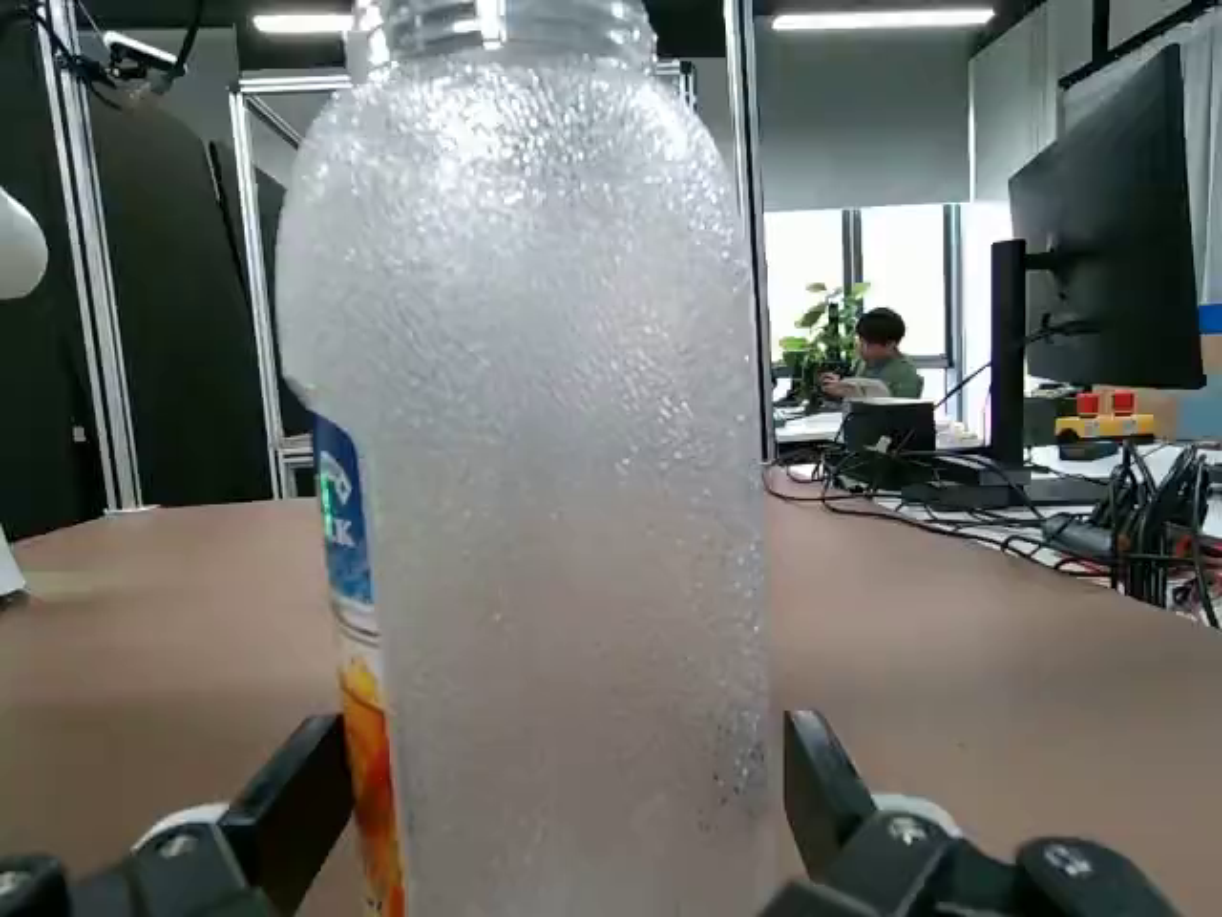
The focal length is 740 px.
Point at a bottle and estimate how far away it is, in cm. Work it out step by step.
Location: (543, 442)
Edges: (319, 473), (757, 445)
Apparent span = √((757 - 319)² + (473 - 445)²) = 439 px
Actual span ≈ 7.0 cm
Distance = focal length × actual span / apparent span = 740 × 7.0 / 439 = 11.8 cm
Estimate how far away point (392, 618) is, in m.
0.113
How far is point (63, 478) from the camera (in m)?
1.594
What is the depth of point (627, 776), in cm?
11.7
